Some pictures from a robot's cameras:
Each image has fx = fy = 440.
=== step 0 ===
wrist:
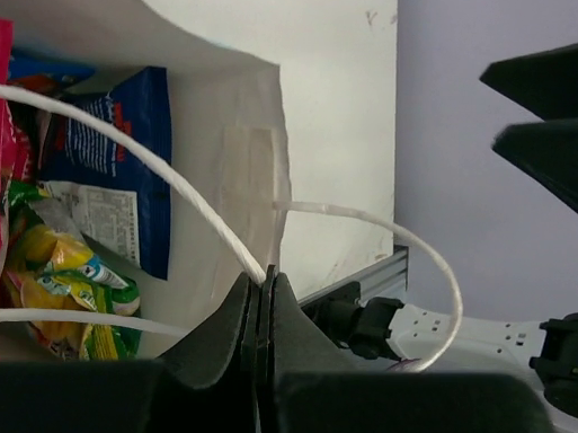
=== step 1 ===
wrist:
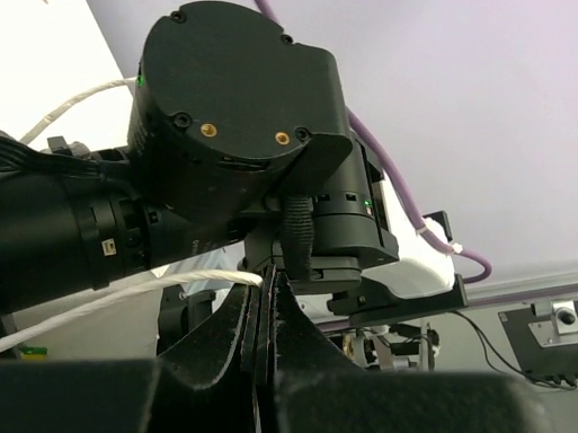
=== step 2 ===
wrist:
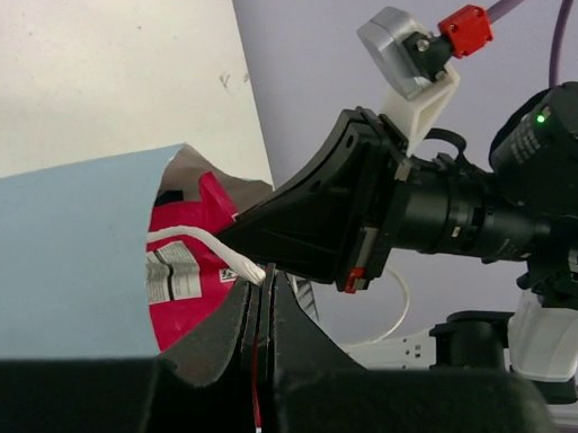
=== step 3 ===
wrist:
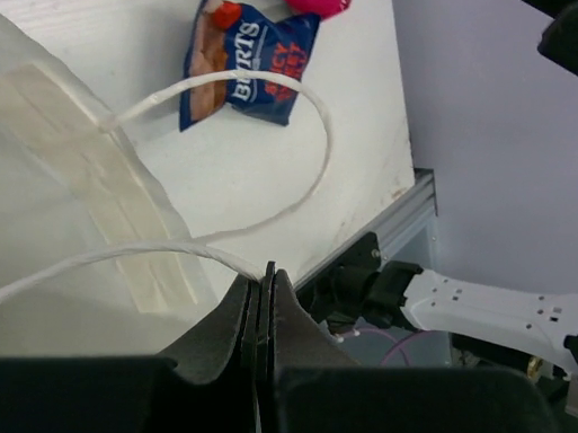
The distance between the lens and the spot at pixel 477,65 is 67.2 cm.
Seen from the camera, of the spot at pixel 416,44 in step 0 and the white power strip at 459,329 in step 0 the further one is the spot at pixel 416,44 in step 0.
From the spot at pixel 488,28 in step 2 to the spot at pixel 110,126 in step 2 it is 46.4 cm.
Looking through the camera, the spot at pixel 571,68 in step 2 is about 69.5 cm away.
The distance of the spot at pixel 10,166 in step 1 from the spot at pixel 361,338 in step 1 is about 104.0 cm.
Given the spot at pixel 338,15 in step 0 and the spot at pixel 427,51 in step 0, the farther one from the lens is the spot at pixel 427,51 in step 0.
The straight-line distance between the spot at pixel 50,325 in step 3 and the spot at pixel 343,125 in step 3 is 44.8 cm.
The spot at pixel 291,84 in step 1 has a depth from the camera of 14.6 cm.
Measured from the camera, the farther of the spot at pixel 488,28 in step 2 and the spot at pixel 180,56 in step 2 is the spot at pixel 180,56 in step 2.
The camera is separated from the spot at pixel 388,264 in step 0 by 89.1 cm.
